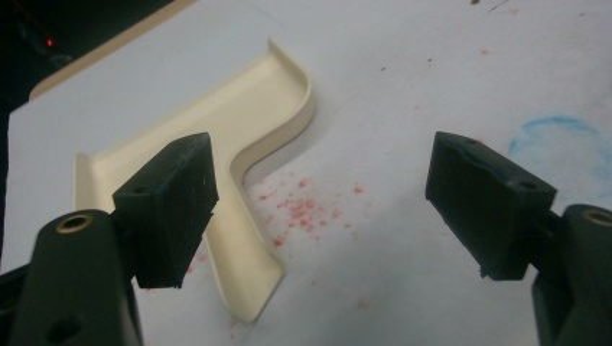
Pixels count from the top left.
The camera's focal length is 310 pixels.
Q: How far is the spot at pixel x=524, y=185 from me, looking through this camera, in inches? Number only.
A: 2.9
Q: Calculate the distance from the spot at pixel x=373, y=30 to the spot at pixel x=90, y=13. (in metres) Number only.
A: 1.733
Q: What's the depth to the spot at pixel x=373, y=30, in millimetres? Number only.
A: 244
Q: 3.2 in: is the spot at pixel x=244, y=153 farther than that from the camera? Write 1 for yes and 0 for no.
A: 1
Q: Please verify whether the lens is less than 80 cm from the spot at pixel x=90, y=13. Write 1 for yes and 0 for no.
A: 0
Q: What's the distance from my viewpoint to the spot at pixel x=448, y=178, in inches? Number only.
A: 3.9
